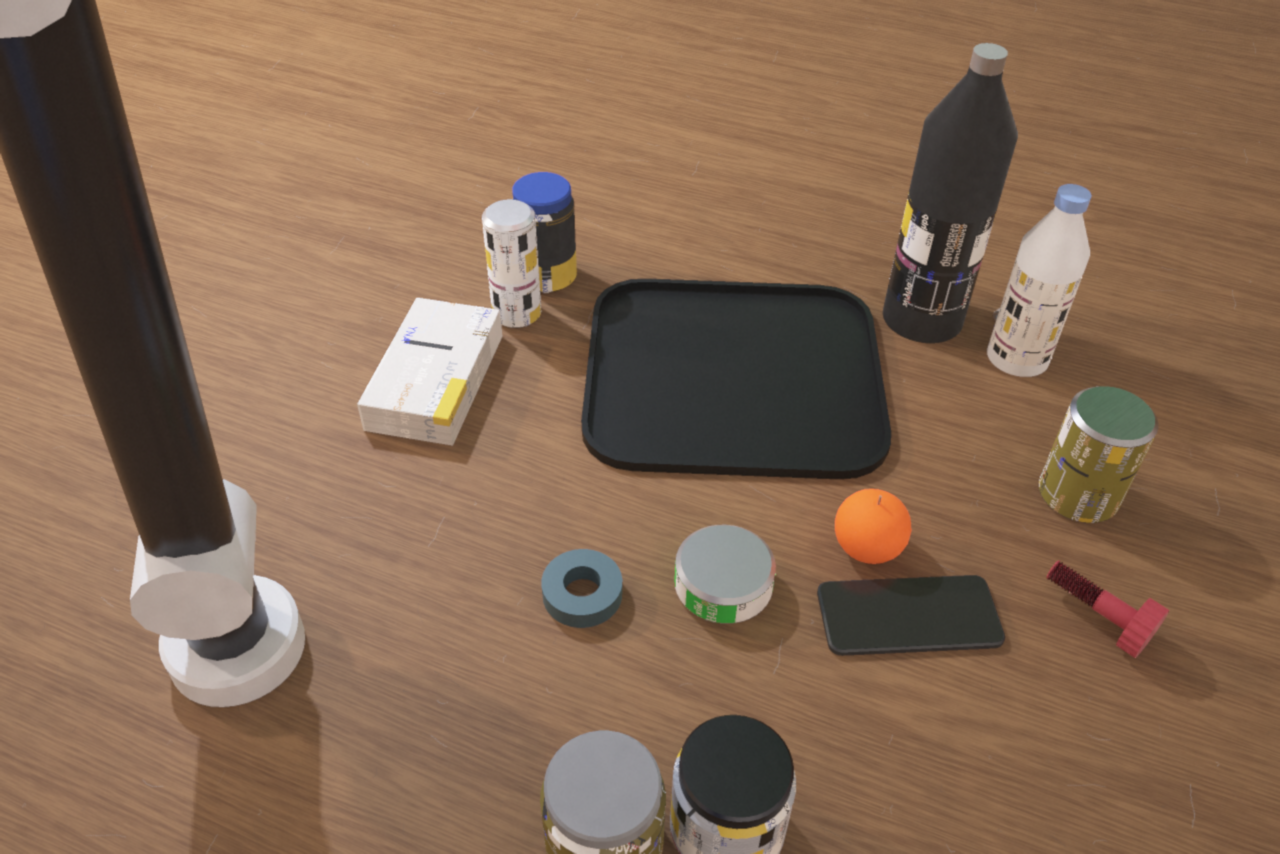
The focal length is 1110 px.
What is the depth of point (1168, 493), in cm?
104.1
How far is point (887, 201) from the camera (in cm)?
136.9
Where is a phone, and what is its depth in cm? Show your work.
Pixel: (909, 615)
Edge pixels: (822, 619), (996, 610)
Span in the image = √((996 - 822)² + (619 - 610)²) = 174 px
Real span ≈ 14.9 cm
Depth = focal length · real span / span in the image = 1110 · 14.9 / 174 = 95.1 cm
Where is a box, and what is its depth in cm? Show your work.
Pixel: (431, 371)
Edge pixels: (387, 350), (476, 390)
Span in the image = √((476 - 387)² + (390 - 350)²) = 98 px
Real span ≈ 10.1 cm
Depth = focal length · real span / span in the image = 1110 · 10.1 / 98 = 114.4 cm
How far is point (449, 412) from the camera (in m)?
1.051
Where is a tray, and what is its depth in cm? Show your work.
Pixel: (735, 380)
Edge pixels: (586, 372), (883, 384)
Span in the image = √((883 - 586)² + (384 - 372)²) = 297 px
Real span ≈ 30.5 cm
Depth = focal length · real span / span in the image = 1110 · 30.5 / 297 = 114.0 cm
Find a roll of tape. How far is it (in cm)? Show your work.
Pixel: (586, 605)
Edge pixels: (542, 588), (621, 588)
Span in the image = 621 - 542 = 79 px
Real span ≈ 6.7 cm
Depth = focal length · real span / span in the image = 1110 · 6.7 / 79 = 94.1 cm
